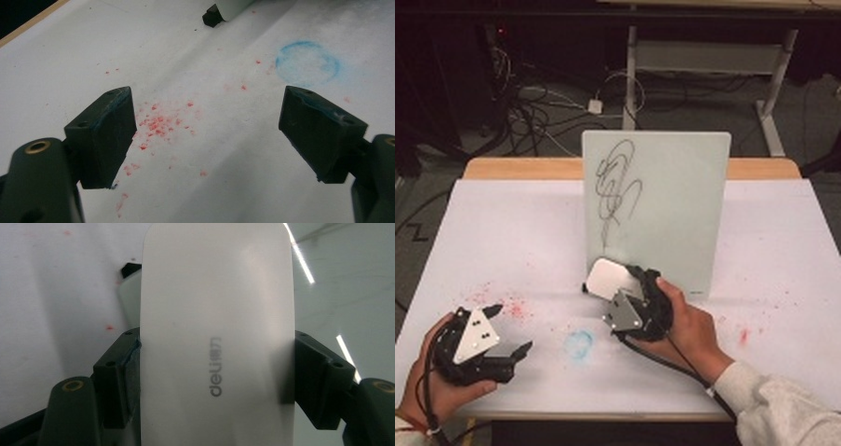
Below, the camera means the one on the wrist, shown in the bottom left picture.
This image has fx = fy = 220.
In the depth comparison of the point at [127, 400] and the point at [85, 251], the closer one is the point at [127, 400].
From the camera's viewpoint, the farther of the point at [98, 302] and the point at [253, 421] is the point at [98, 302].
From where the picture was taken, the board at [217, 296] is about 3.4 inches away.
